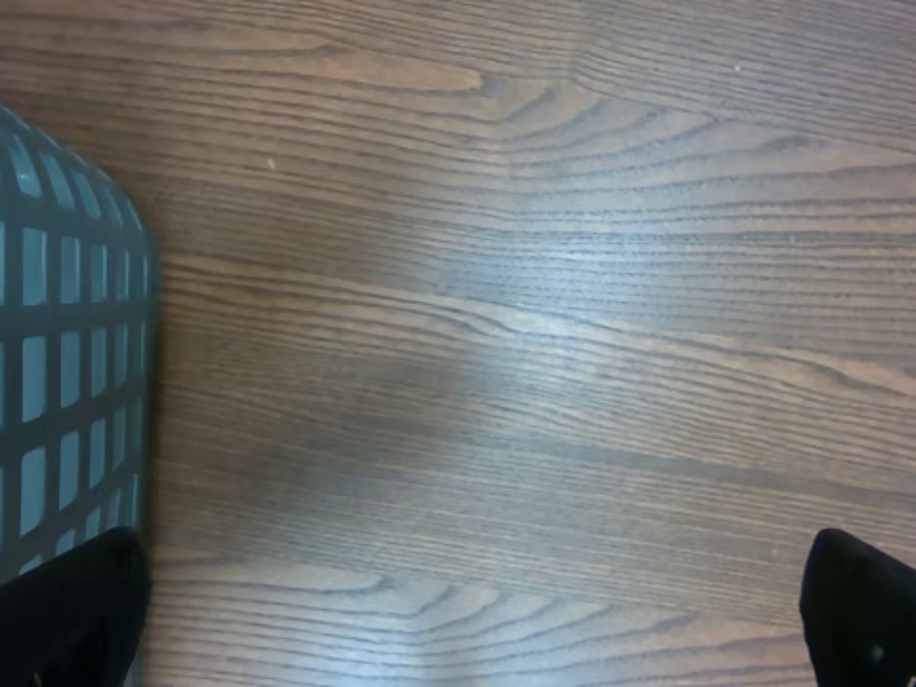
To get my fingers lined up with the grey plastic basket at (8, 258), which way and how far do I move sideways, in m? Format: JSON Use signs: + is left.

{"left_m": 0.133}

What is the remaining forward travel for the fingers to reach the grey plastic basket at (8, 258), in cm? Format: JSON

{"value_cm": 10.0}

